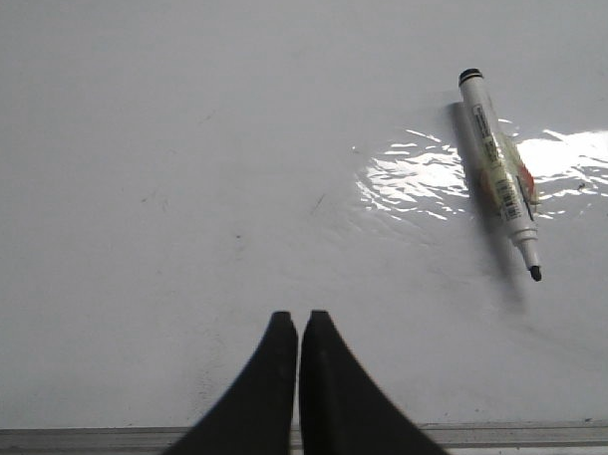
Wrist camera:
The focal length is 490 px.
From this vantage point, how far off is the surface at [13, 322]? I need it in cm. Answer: 28.1
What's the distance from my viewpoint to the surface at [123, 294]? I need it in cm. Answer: 28.1
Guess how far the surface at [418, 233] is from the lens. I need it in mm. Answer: 278
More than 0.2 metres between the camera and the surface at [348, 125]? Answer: yes
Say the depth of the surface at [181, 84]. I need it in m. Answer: 0.336
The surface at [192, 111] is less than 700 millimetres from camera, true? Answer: yes
